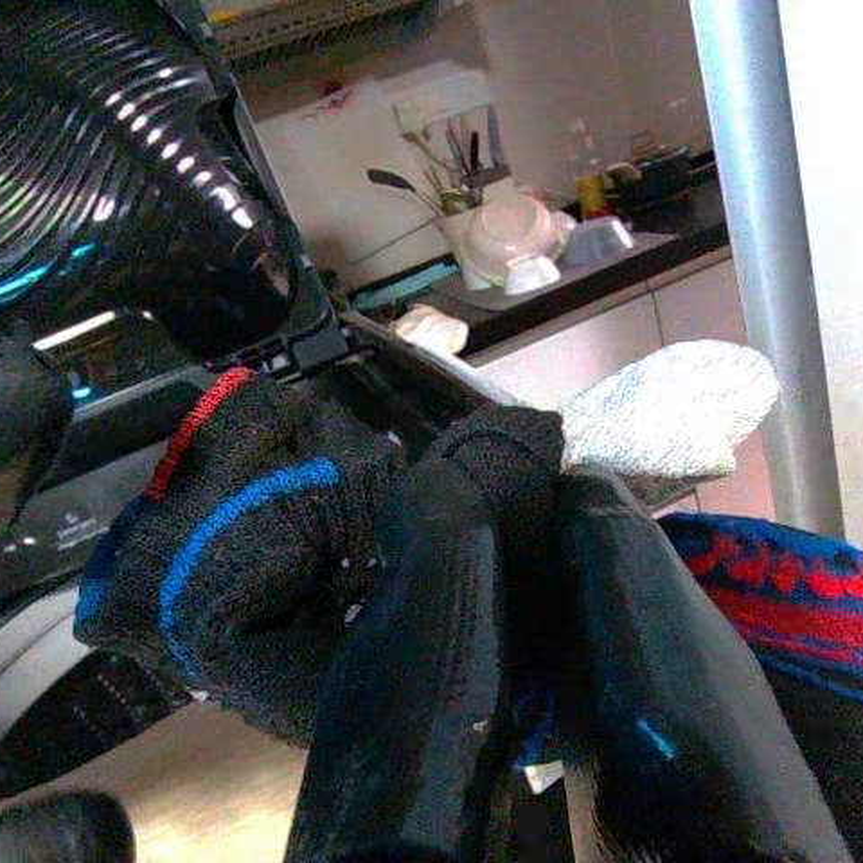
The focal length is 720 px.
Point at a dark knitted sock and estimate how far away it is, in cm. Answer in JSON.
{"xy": [227, 576], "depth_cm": 9.9}
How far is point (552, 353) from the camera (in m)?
1.03
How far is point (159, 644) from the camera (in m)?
0.10
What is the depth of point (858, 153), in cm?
22.2
